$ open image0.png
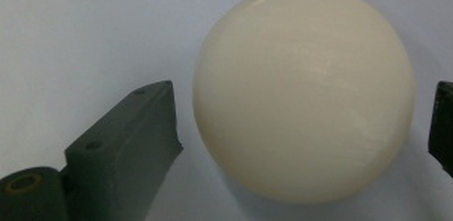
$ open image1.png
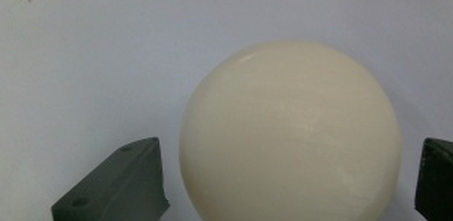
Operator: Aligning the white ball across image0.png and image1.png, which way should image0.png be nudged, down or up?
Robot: down
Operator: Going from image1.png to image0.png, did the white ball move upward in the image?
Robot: yes
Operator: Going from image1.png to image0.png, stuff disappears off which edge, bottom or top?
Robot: top
